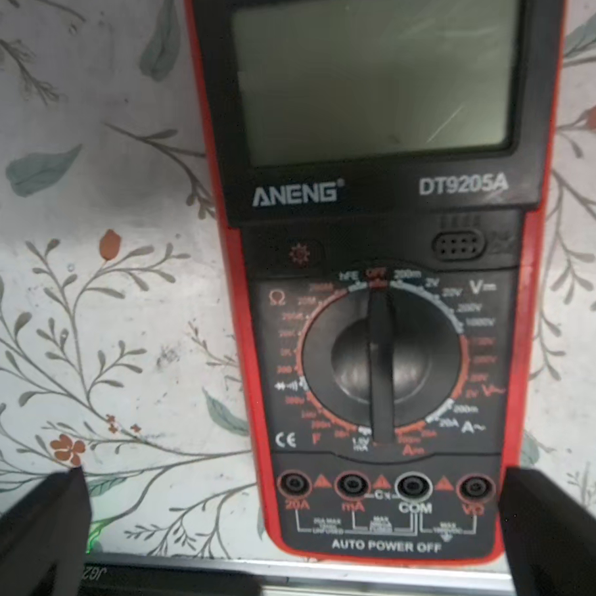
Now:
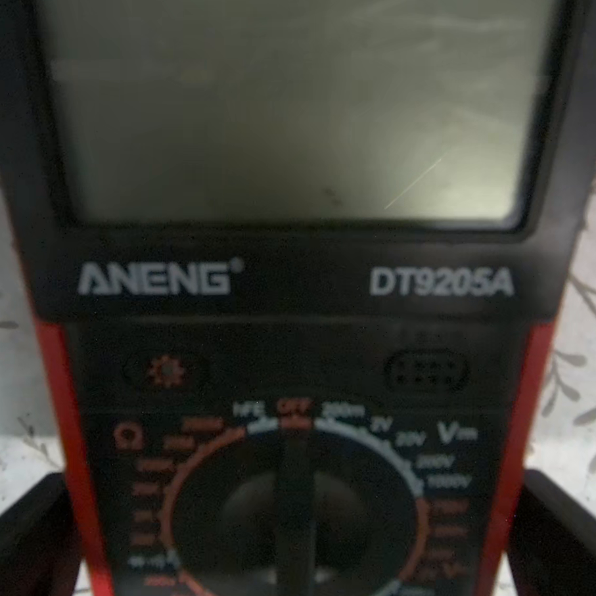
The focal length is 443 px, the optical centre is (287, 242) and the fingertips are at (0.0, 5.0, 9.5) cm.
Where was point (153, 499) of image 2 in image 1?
[291, 340]
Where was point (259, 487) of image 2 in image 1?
[358, 332]
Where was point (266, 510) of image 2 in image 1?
[363, 347]
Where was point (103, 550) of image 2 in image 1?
[259, 378]
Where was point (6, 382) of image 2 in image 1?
[181, 296]
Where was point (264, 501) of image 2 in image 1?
[361, 341]
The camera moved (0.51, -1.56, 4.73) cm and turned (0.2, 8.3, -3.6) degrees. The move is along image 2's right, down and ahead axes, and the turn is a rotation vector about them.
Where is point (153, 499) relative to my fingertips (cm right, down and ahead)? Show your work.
In image 1: (291, 340)
Lens distortion: small
Corrected for the turn = (291, 340) rotated by (-0.2, -8.3, 3.6) degrees = (220, 341)
Parallax in y = 341 − 499 = -158 px
Pixels from centre = 341 − 242 = 99 px
Depth = (focal length × move down − pixels from centre × move ahead) / parallax = (443 × (-1.56) − 99 × 4.73) / (-158) = (-691.08 − 468.27) / (-158) = -1159.35 / (-158) = 7.3 cm
Right of the camera ≈ -2.2 cm
Down from the camera ≈ 4.0 cm
Offset = (right, down, depth) − fingertips = (-2.2, 4.0, 7.3) − (0.0, 5.0, 9.5) = (-2.2, -1.0, -2.2) cm
Would closing now pinch that exact spot? no
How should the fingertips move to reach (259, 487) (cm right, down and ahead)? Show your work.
In image 1: (358, 332)
Lens distortion: small
Corrected for the turn = (358, 332) rotated by (-0.2, -8.3, 3.6) degrees = (288, 335)
Parallax in y = 335 − 487 = -152 px
Pixels from centre = 335 − 242 = 93 px
Depth = (focal length × move down − pixels from centre × move ahead) / parallax = (443 × (-1.56) − 93 × 4.73) / (-152) = (-691.08 − 439.89) / (-152) = -1130.97 / (-152) = 7.4 cm
Right of the camera ≈ -0.5 cm
Down from the camera ≈ 3.9 cm
Offset = (right, down, depth) − fingertips = (-0.5, 3.9, 7.4) − (0.0, 5.0, 9.5) = (-0.5, -1.1, -2.1) cm
Would closing now pinch that exact spot? no
